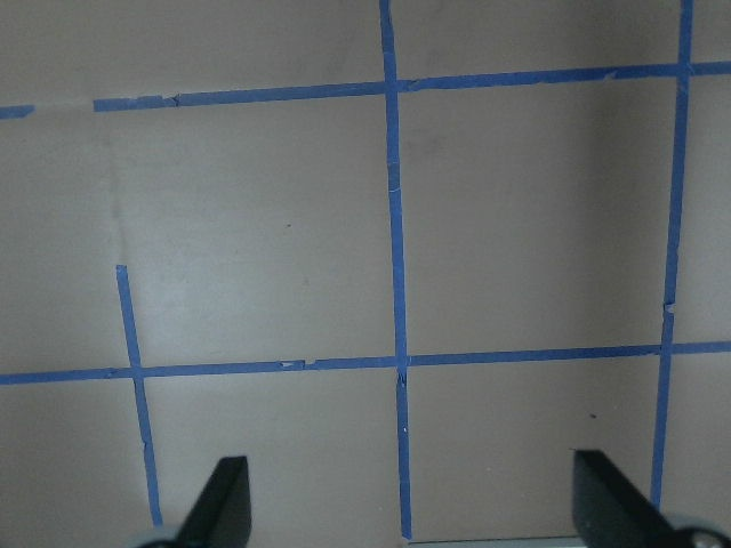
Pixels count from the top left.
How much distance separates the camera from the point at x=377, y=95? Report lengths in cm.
Maybe 44.2 cm.
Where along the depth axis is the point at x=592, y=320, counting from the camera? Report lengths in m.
Somewhere near 0.479 m.
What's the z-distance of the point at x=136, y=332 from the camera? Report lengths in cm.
The camera is 49.0 cm from the point at x=136, y=332.
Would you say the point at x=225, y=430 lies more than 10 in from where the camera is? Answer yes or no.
Yes
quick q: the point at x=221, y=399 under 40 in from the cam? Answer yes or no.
Yes
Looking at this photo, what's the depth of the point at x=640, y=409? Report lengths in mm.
Looks like 496 mm.
